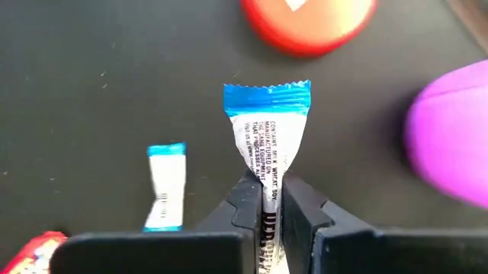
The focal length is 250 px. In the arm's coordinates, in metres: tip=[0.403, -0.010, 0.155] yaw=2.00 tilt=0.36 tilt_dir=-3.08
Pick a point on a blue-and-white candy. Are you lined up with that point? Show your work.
Blue-and-white candy: pixel (266, 133)
Going straight down, the gripper lands at: (238, 151)
Error right in the picture ~ -0.007 m (measured parallel to the ground, though from here the point appears right of the landing spot)
Error up in the picture ~ 0.020 m
Picture right, in the arm's axes = (cos(yaw), sin(yaw)) = (cos(2.00), sin(2.00)) = (-0.416, 0.909)
Picture up, in the arm's axes = (-sin(yaw), cos(yaw)) = (-0.909, -0.416)
Move = error right * picture right + error up * picture up = -0.007 * (-0.416, 0.909) + 0.020 * (-0.909, -0.416) = (-0.015, -0.015) m
Target = tip + move = (0.403, -0.010) + (-0.015, -0.015) = (0.388, -0.025) m
Length of the move = sqrt((-0.015)**2 + (-0.015)**2) = 0.021 m
Lined up (within 0.02 m)? 0.021 >= 0.02, so no
